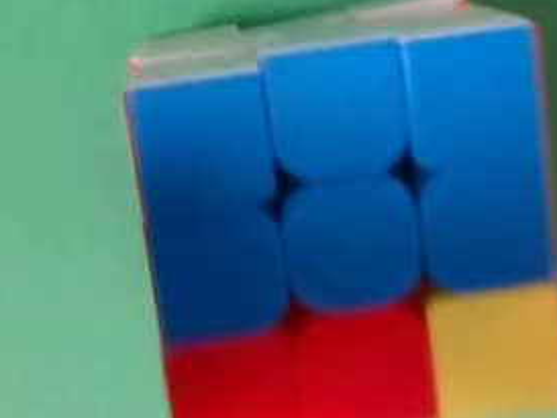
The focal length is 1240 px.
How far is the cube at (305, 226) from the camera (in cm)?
17.5
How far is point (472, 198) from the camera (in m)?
0.175
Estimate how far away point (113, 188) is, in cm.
23.1
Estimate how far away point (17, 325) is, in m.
0.234
